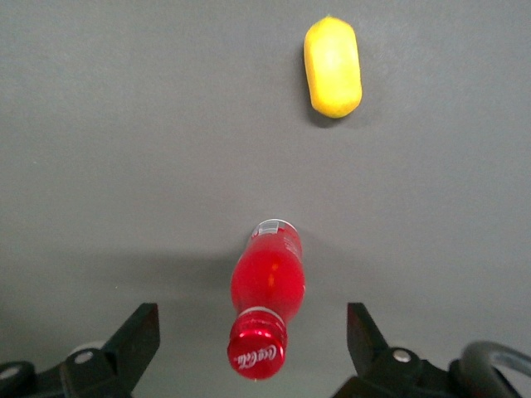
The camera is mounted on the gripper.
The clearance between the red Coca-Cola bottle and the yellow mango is 4 inches.
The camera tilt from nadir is 8°.
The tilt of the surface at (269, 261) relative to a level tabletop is 77°.
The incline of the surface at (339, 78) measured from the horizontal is 10°.
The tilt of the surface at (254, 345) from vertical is 75°.
